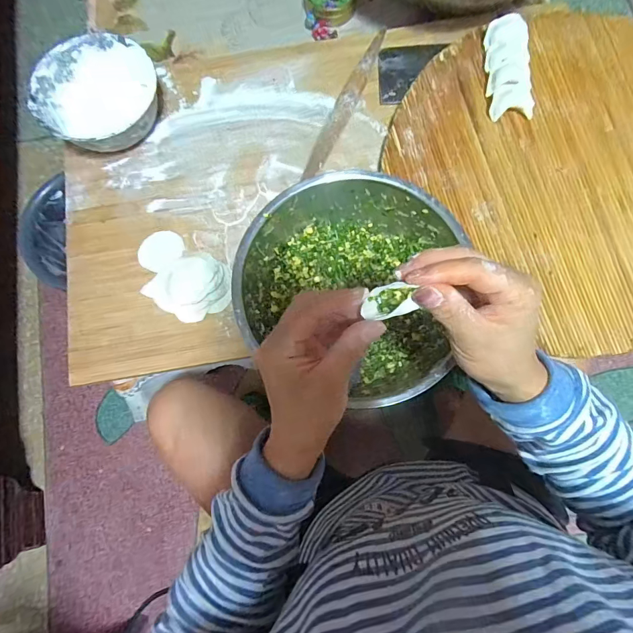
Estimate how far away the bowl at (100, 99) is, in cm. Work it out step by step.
Opposite edges: (28, 92), (158, 92)
Real span ≈ 17.8 cm
Span in pixels = 158 - 28 = 130 px
Focal length ≈ 380 px
Depth = focal length * real span / span in pixels = 380 * 17.8 / 130 = 52.0 cm
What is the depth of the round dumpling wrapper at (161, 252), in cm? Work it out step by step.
Opposite edges: (139, 264), (181, 237)
Real span ≈ 6.6 cm
Span in pixels = sqrt((181 - 139)^2 + (264 - 237)^2) = 50 px
Depth = focal length * real span / span in pixels = 380 * 6.6 / 50 = 50.2 cm
